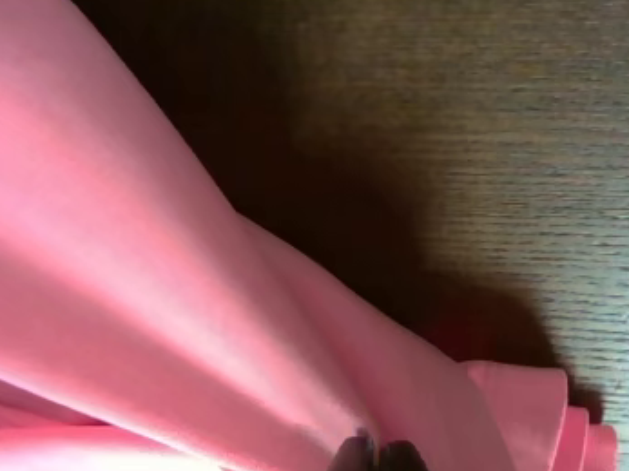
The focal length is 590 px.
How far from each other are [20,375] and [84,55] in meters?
0.074

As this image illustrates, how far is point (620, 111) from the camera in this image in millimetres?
111

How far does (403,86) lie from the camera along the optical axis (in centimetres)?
12.2

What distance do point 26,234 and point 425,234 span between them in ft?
0.287

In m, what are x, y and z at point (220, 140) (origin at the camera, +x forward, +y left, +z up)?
(0.142, 0.022, 0.022)

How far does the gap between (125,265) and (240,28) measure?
2.18 inches

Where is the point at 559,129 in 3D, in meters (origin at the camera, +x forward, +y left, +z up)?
(0.116, -0.050, 0.022)

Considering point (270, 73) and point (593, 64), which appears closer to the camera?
point (593, 64)

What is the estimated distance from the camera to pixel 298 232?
0.482ft

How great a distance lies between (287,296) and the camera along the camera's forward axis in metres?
0.126

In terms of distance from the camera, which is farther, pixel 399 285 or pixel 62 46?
pixel 399 285

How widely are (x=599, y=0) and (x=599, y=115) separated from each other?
2.1 centimetres

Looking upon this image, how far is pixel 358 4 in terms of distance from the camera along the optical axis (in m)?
0.118

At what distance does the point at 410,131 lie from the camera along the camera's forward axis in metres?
0.126

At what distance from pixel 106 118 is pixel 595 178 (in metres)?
0.100

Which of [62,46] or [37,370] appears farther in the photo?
[37,370]

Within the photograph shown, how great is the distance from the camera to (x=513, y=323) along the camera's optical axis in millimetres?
140

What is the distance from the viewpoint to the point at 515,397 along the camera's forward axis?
13.3 centimetres

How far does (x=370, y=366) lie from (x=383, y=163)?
0.147 feet

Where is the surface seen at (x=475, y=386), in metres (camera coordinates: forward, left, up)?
(0.135, -0.038, -0.036)

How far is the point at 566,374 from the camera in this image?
13.7 centimetres
